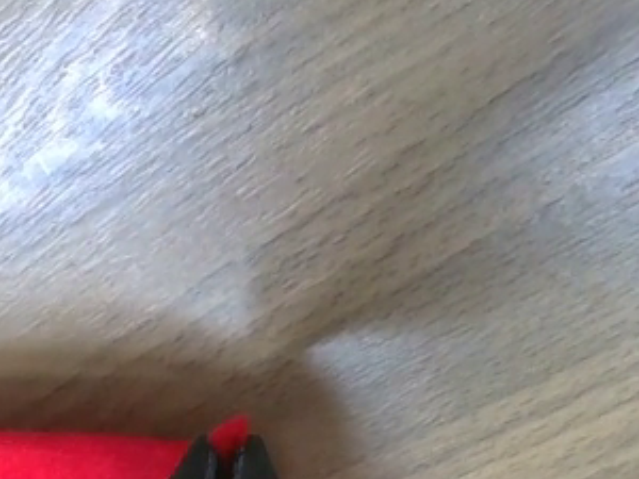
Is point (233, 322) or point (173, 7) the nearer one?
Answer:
Point (173, 7)
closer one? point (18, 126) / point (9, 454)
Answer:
Point (18, 126)
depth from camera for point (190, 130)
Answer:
147mm
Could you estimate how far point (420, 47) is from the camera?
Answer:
138mm
